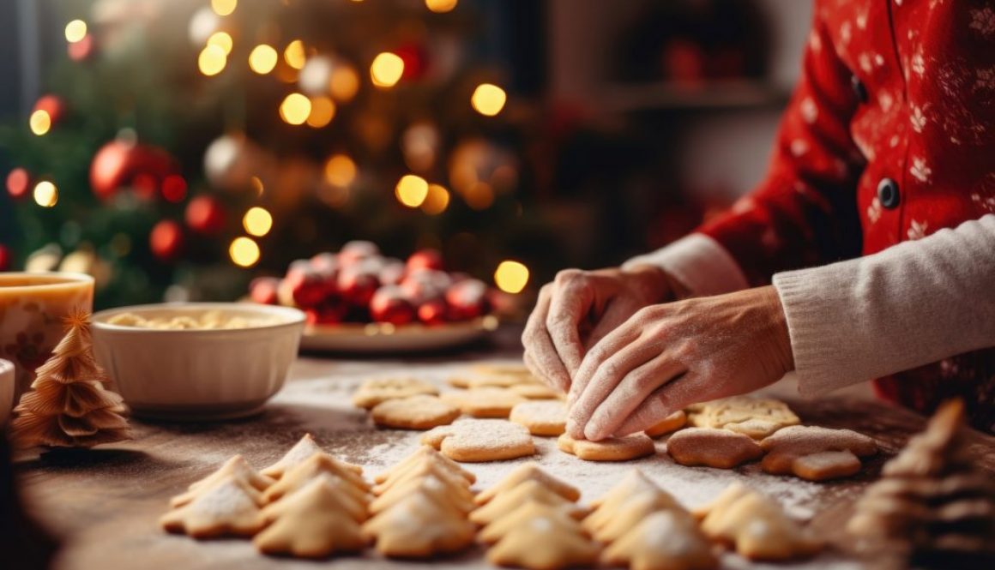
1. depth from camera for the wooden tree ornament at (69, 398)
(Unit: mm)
around 957mm
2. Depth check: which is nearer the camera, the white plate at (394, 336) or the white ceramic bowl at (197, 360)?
the white ceramic bowl
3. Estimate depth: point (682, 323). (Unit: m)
around 0.987m
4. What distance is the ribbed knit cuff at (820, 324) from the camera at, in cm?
around 96.4cm
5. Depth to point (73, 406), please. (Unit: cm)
around 95.8cm
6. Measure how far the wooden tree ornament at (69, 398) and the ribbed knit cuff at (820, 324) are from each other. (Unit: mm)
around 512mm
